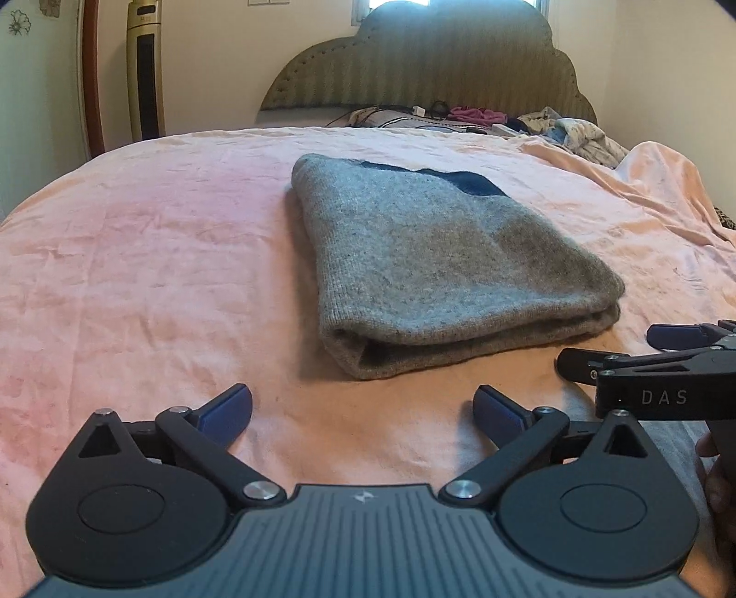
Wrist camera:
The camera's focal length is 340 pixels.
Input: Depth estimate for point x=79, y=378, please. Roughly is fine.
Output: 13 cm
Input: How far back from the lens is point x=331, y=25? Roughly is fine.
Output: 105 cm
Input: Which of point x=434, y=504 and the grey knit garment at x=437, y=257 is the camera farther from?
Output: The grey knit garment at x=437, y=257
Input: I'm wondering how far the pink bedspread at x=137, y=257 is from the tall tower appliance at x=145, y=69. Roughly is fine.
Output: 109 cm
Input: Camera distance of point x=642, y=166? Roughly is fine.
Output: 59 cm
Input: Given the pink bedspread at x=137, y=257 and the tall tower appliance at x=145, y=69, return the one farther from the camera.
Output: The tall tower appliance
